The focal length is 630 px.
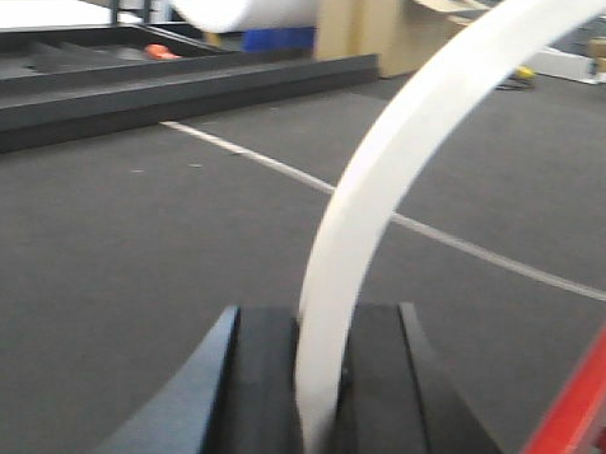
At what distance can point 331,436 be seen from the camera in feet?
0.32

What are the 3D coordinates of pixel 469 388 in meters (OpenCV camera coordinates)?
(0.163, 0.157, 0.639)

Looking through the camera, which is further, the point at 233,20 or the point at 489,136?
the point at 233,20

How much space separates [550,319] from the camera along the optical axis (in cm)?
76.0

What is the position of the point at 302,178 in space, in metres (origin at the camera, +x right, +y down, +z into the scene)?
(-0.001, -0.082, 1.068)

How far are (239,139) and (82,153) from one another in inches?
11.67

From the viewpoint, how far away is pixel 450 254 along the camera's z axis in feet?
2.88

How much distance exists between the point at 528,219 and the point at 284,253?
429 millimetres

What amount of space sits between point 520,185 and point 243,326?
111.1 cm

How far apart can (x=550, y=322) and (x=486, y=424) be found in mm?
213

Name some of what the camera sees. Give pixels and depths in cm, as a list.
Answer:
- white curved PVC pipe [423, 107]: 10.1 cm
- dark grey table mat [106, 235]: 83.2 cm

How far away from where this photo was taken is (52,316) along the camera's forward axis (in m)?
0.67

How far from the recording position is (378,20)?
1.82 m

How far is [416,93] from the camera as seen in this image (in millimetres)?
104

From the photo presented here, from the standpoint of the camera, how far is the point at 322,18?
6.262 ft

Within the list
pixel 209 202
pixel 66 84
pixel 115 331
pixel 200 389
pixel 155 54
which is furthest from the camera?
pixel 155 54

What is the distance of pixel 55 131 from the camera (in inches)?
43.43

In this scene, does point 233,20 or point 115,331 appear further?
point 233,20
